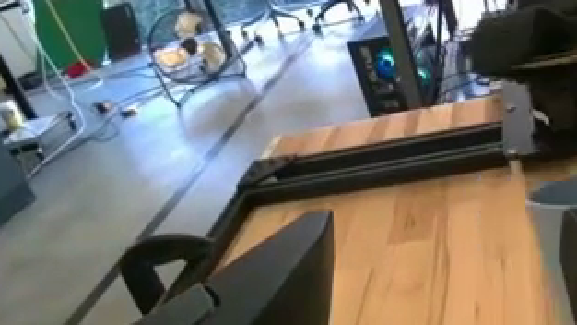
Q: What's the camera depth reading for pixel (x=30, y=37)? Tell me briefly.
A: The depth of pixel (x=30, y=37) is 4.62 m.
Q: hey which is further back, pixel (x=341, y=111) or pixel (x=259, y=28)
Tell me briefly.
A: Comparing pixel (x=259, y=28) and pixel (x=341, y=111), the more distant object is pixel (x=259, y=28).
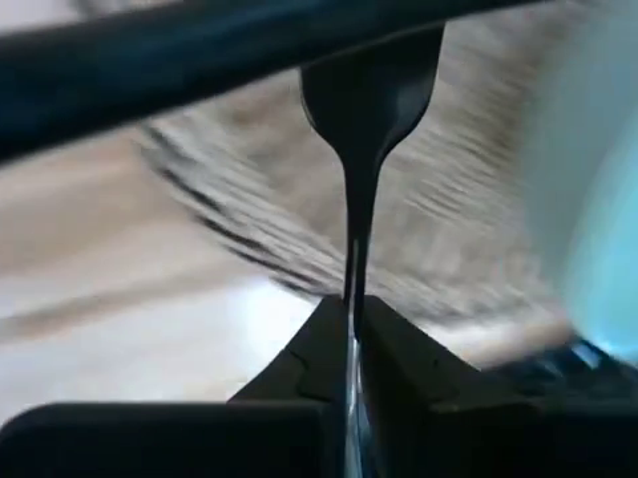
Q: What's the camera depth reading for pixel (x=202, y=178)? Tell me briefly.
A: The depth of pixel (x=202, y=178) is 0.16 m.
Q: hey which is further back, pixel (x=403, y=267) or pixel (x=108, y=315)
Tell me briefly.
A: Comparing pixel (x=108, y=315) and pixel (x=403, y=267), the more distant object is pixel (x=403, y=267).
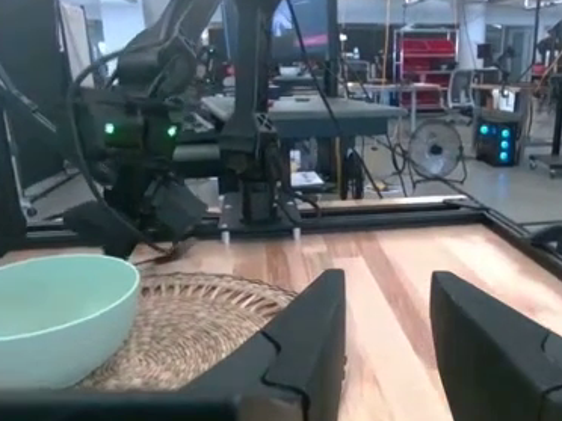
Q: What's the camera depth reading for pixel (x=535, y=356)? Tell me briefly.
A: The depth of pixel (x=535, y=356) is 0.06 m.
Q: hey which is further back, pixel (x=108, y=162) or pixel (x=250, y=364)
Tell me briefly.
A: Comparing pixel (x=250, y=364) and pixel (x=108, y=162), the more distant object is pixel (x=108, y=162).
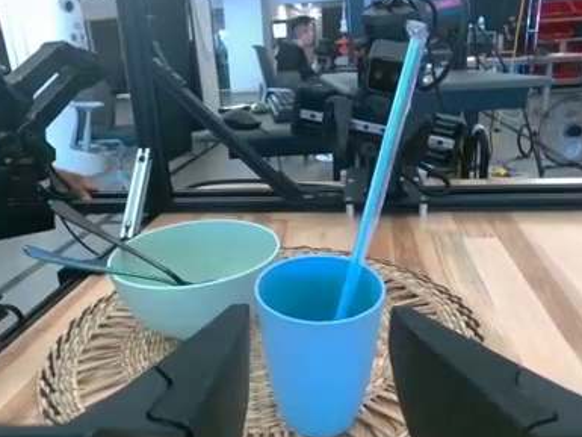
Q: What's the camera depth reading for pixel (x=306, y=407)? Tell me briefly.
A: The depth of pixel (x=306, y=407) is 0.30 m.
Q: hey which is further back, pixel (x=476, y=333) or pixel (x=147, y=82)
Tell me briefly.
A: Comparing pixel (x=147, y=82) and pixel (x=476, y=333), the more distant object is pixel (x=147, y=82).
